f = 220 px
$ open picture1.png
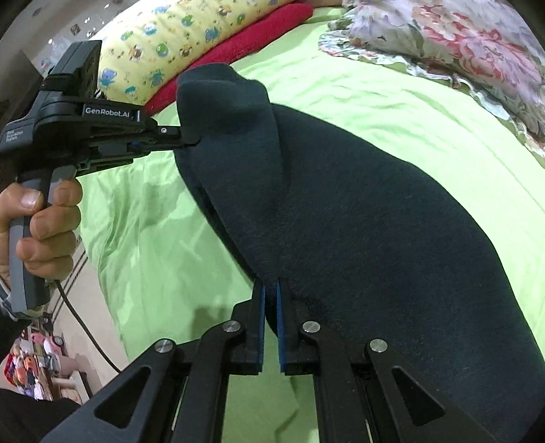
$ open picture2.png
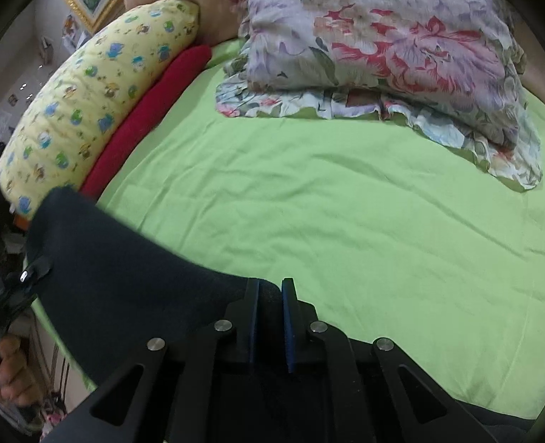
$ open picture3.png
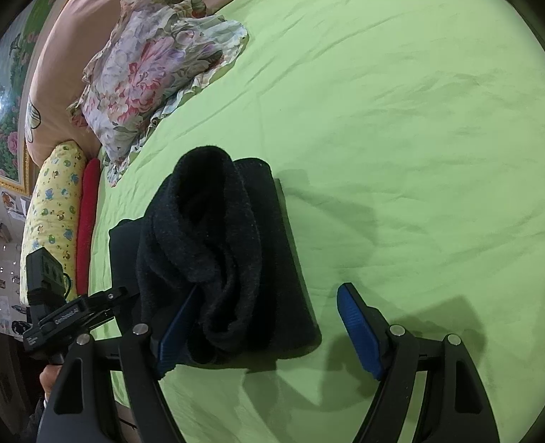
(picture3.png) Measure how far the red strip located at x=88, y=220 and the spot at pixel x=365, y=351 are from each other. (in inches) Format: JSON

{"estimate_in": 27.5}

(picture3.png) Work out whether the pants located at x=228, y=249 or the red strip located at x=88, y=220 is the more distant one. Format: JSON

{"estimate": "red strip"}

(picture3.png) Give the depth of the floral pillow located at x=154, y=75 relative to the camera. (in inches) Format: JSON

{"estimate_in": 10.5}

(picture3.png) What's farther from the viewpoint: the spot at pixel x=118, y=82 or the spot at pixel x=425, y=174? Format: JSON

{"estimate": "spot at pixel x=118, y=82"}

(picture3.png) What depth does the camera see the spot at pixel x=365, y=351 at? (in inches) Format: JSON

{"estimate_in": 2.8}

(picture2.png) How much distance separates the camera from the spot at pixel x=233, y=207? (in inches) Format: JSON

{"estimate_in": 8.3}

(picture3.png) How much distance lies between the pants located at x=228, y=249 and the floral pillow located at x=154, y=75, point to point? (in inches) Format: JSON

{"estimate_in": 14.0}

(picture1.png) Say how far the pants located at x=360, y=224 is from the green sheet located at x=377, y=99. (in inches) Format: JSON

{"estimate_in": 6.8}

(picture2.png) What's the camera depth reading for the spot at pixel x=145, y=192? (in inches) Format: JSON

{"estimate_in": 10.5}

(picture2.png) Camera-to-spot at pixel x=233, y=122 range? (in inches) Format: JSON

{"estimate_in": 10.3}

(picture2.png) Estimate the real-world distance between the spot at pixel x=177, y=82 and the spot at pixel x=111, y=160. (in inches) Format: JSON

{"estimate_in": 7.5}

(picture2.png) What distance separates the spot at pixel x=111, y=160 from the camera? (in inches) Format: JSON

{"estimate_in": 12.0}

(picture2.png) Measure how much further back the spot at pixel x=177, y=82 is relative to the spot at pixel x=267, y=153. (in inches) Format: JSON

{"estimate_in": 4.1}

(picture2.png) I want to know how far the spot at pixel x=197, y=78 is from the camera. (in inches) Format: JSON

{"estimate_in": 13.7}

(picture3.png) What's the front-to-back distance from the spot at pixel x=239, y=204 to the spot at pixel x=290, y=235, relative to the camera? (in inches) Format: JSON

{"estimate_in": 1.4}

